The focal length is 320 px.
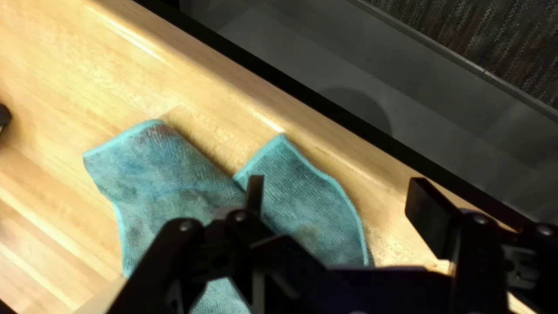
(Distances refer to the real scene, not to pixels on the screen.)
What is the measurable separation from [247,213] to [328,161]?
0.260 ft

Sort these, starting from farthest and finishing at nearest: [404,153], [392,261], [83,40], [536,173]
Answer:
[536,173] > [404,153] > [83,40] > [392,261]

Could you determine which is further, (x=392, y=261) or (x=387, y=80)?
(x=387, y=80)

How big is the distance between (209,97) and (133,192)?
11.0 centimetres

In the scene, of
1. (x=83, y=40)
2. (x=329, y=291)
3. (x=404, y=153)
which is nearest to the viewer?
(x=329, y=291)

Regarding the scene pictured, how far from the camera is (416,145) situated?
3.608 ft

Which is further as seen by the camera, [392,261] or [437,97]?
[437,97]

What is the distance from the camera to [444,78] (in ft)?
3.263

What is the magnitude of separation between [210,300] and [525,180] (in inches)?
43.87

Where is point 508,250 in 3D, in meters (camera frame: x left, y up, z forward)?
(-0.079, -0.032, 0.110)

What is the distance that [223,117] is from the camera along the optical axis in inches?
7.95

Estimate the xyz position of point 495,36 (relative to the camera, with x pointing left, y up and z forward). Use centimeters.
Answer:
(-60.8, 33.8, 89.8)

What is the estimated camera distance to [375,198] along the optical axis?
18.2 centimetres

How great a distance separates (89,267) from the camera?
363 millimetres

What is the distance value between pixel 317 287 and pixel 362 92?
1103 mm

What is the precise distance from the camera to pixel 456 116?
1.020 meters

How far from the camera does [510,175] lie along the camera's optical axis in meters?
1.016

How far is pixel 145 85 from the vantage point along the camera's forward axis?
21.6 centimetres

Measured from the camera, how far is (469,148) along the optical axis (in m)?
1.037

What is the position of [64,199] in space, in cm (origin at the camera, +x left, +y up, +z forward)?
(21.6, -4.2, 32.2)

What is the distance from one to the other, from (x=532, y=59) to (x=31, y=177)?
1.142 meters

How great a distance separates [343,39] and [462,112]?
0.447 m

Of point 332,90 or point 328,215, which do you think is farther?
point 332,90
